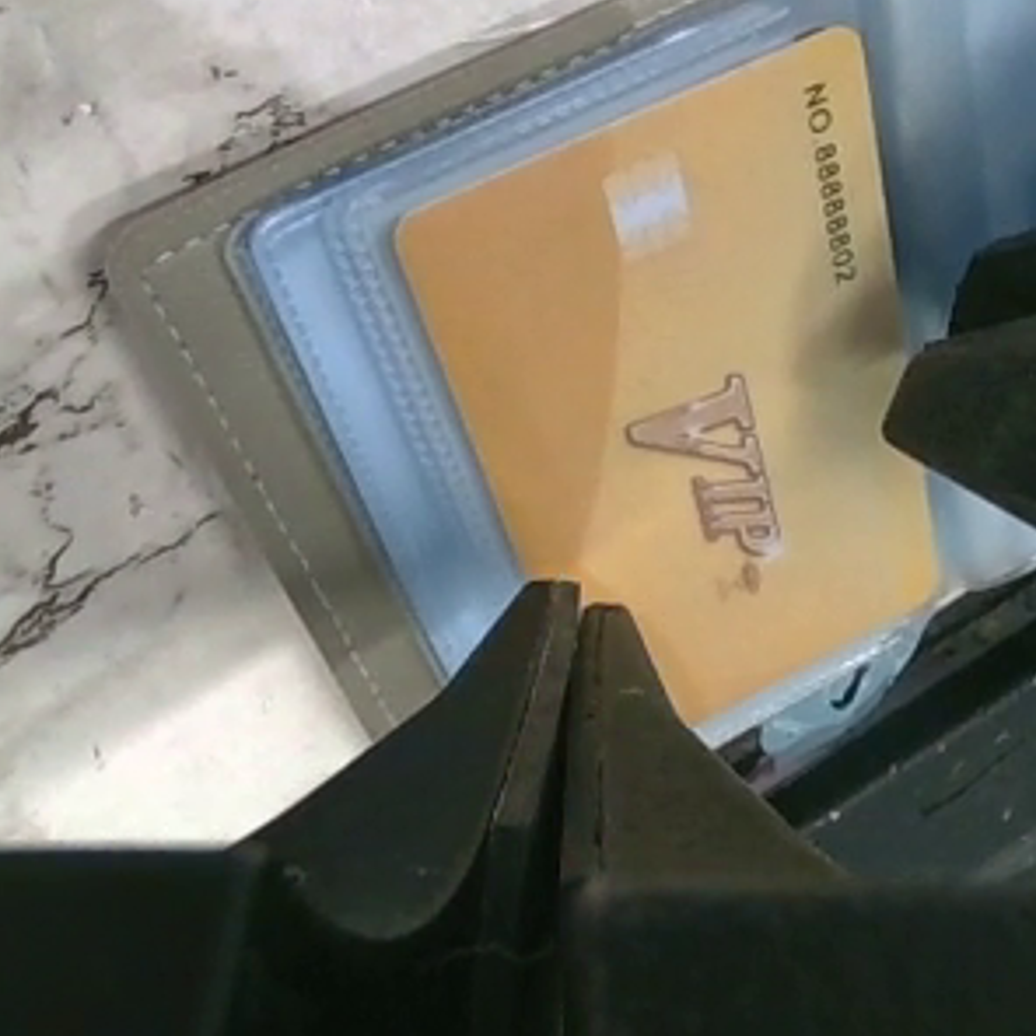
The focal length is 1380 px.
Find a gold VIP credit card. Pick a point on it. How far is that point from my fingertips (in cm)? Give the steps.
Where the fingertips would meet: at (566, 638), depth ~ 14.9 cm
Gold VIP credit card: at (670, 397), depth ~ 15.7 cm
Forward = object depth - fingertip depth = 15.7 - 14.9 = 0.8 cm
Right of the fingertips ~ 1.1 cm
Down from the fingertips ~ -2.6 cm
Distance = sqrt(forward**2 + right**2 + down**2) = sqrt(0.8**2 + 1.1**2 + (-2.6)**2) = 2.9 cm
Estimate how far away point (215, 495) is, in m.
0.15
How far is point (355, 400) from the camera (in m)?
0.14
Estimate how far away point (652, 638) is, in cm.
17.5
